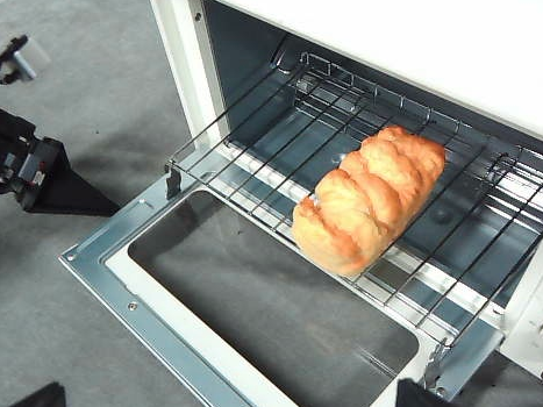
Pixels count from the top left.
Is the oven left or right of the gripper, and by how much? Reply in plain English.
For the oven: 1.9 inches to the right.
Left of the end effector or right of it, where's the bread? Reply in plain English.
The bread? right.
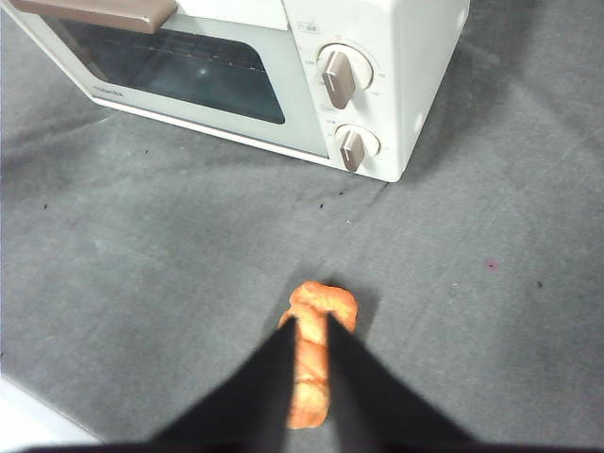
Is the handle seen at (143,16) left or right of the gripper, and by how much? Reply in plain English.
For the handle seen at (143,16): 4.1 inches to the left.
